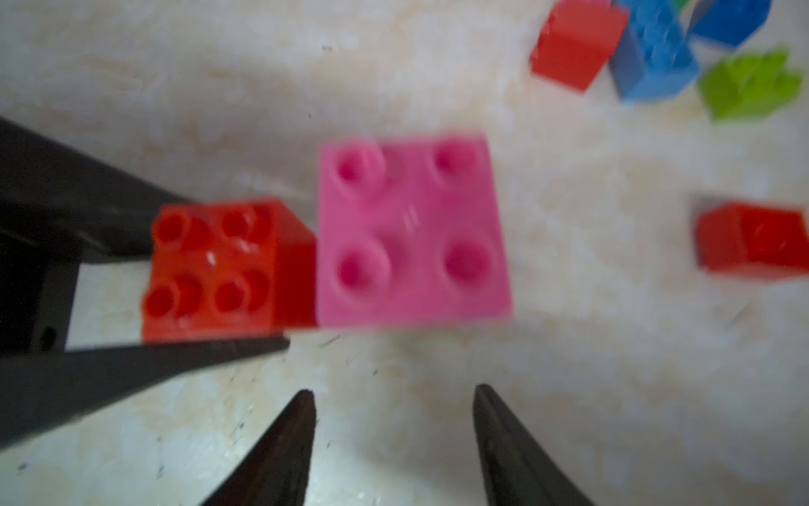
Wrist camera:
Looking through the gripper camera, what's the vertical distance between the gripper's aim line and the blue brick at pixel <726, 22>?
Answer:
up 12.6 centimetres
How far in front of the end effector tip, along its axis, is the blue brick at pixel <726, 22>?
Answer:
~16.8 centimetres
The blue brick at pixel <726, 22>, left of the hand or right of it?
Answer:
right
